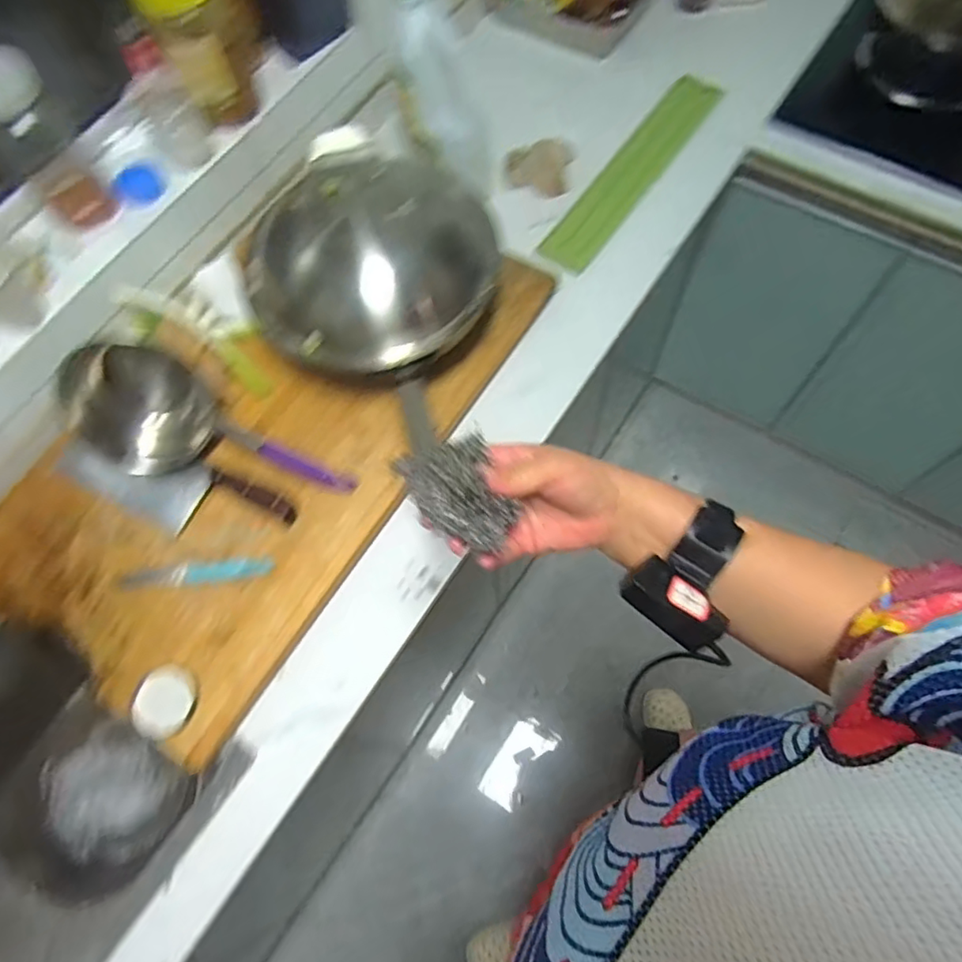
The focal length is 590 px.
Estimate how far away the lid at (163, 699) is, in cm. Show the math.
Opposite edges: (182, 669), (145, 735)
Physical span across the view: about 8.3 cm
Span in pixels = sqrt((182 - 145)^2 + (735 - 669)^2) = 76 px
Distance = focal length * physical span / span in pixels = 590 * 8.3 / 76 = 64.4 cm
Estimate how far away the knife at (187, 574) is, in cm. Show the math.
Opposite edges: (121, 577), (273, 569)
Physical span across the view: about 17.9 cm
Span in pixels = sqrt((273 - 121)^2 + (577 - 569)^2) = 152 px
Distance = focal length * physical span / span in pixels = 590 * 17.9 / 152 = 69.5 cm
